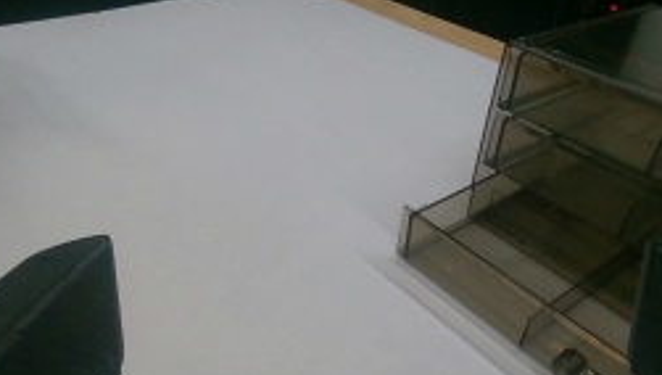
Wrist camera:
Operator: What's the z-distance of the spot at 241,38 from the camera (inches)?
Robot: 22.1 inches
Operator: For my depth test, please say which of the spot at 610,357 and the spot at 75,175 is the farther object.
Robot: The spot at 75,175
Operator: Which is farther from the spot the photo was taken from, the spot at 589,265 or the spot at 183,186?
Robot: The spot at 183,186
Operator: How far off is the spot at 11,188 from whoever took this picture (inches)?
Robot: 13.1 inches
